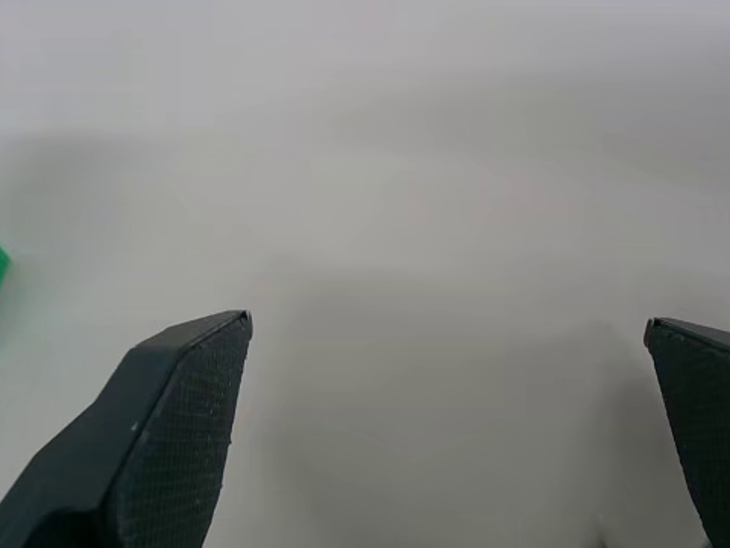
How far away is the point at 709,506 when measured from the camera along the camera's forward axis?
75 millimetres

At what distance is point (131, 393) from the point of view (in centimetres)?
6.8

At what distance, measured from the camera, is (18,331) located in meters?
0.144

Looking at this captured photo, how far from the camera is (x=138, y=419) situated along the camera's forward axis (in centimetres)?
6.4

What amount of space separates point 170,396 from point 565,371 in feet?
0.248

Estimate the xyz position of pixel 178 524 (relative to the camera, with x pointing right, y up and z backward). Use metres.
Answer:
(-0.022, -0.029, -0.070)

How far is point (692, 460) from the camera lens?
3.17 inches

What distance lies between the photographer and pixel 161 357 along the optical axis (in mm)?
74

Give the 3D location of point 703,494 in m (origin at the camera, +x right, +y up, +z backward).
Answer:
(0.046, -0.030, -0.077)

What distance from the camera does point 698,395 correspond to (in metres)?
0.082

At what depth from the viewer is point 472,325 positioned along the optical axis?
0.402ft

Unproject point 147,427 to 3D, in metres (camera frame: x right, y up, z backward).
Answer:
(-0.023, -0.016, -0.064)

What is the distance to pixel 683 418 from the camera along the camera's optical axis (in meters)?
0.085
